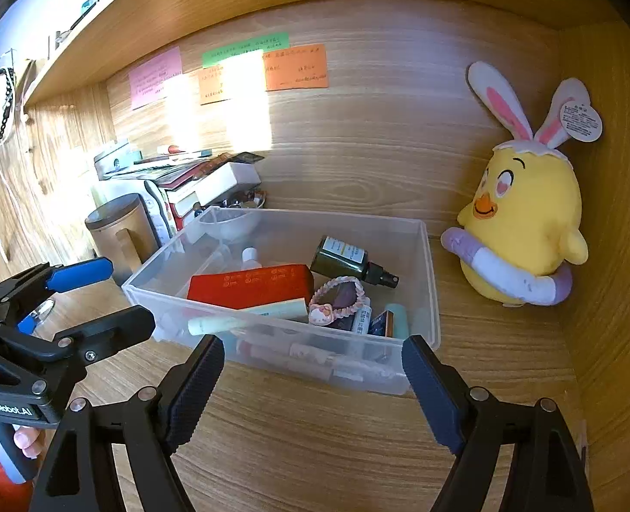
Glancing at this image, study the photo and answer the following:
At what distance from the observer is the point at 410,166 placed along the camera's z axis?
32.8 cm

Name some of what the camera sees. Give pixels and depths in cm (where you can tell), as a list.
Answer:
- pink hair tie (338, 301)
- dark green spray bottle (346, 258): 26.5 cm
- brown lidded mug (122, 234): 26.1 cm
- red booklet (252, 283): 25.7 cm
- clear plastic bin (431, 286)
- pale green tube (229, 324): 17.6 cm

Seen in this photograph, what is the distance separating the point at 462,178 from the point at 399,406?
0.291 m

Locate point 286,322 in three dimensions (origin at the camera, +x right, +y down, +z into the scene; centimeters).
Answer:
(-1.8, 4.1, 16.1)

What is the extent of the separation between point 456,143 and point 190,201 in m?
0.384

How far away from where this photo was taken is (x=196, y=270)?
302 mm

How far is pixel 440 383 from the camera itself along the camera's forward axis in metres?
0.074

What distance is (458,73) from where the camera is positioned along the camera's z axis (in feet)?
0.772

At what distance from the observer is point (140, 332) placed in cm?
10.4

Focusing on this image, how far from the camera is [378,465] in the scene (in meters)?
0.137

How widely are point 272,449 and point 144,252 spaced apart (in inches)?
11.42

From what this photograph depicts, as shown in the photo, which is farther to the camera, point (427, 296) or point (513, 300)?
point (513, 300)

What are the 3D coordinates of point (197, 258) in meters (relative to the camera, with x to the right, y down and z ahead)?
(-0.142, 0.002, 0.301)

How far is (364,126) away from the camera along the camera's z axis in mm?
317

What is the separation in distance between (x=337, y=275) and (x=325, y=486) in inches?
7.72

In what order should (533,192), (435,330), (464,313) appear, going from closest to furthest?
(435,330)
(533,192)
(464,313)

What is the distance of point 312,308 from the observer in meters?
0.215

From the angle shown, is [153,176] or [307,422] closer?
[307,422]
